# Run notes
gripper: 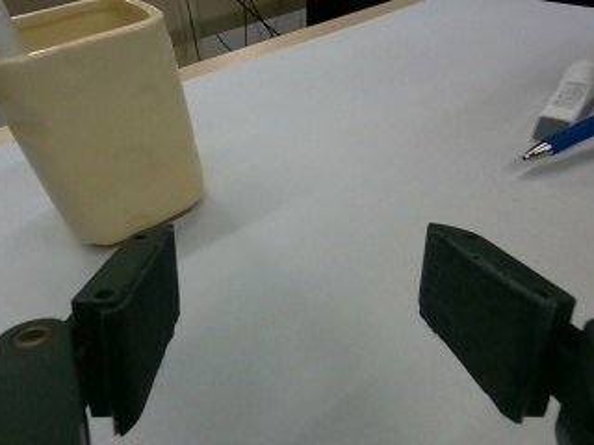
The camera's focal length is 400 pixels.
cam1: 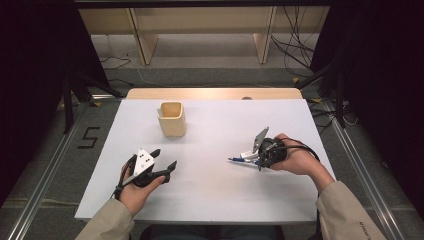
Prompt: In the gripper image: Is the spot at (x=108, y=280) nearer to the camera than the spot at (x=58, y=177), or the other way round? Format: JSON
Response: {"result": "spot at (x=108, y=280)"}

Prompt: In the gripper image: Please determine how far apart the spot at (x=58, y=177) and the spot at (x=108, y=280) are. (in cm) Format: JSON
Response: {"result_cm": 14.4}

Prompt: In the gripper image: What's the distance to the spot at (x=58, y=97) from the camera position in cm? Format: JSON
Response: {"result_cm": 16.3}

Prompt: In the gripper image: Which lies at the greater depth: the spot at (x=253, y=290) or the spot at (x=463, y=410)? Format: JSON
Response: {"result": "spot at (x=253, y=290)"}

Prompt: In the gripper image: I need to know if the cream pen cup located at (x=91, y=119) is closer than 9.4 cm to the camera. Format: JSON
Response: {"result": false}

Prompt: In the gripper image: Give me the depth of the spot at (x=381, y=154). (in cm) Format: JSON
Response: {"result_cm": 28.5}

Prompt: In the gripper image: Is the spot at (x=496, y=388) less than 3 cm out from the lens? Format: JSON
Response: {"result": false}

